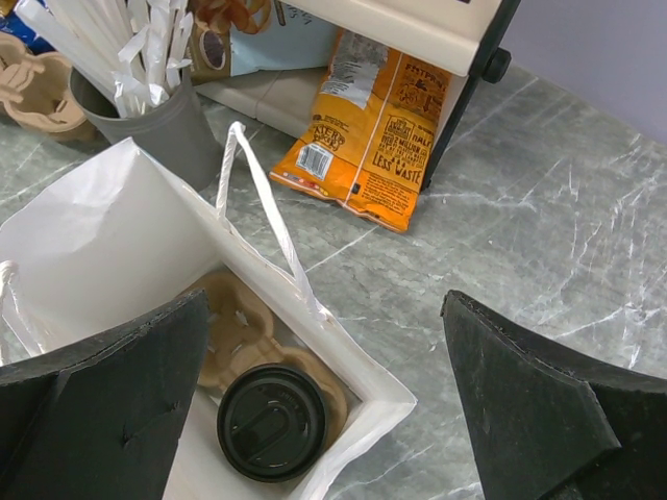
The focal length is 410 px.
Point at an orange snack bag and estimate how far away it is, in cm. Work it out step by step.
Position in the image: (362, 153)
Edge pixels: (314, 106), (428, 154)
Apparent span = sqrt((428 - 314)^2 + (154 - 106)^2) = 124 px
Physical span: about 14.7 cm
Depth = focal length * physical span / apparent span = 410 * 14.7 / 124 = 48.6 cm
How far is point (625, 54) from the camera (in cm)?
50.8
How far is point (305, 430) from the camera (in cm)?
31.3
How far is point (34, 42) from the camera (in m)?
0.522
